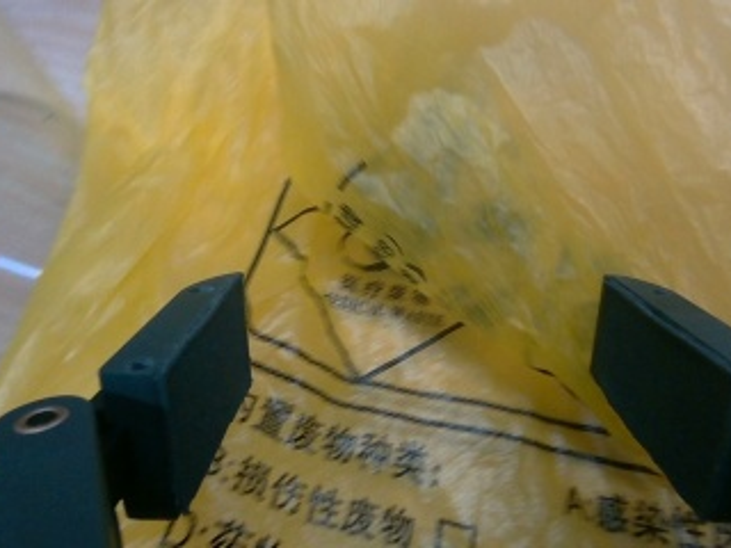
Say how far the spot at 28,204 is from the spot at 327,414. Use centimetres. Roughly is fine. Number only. 12
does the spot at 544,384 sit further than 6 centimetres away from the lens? yes
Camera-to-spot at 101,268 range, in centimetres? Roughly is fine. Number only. 12
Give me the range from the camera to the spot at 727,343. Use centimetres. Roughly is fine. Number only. 7
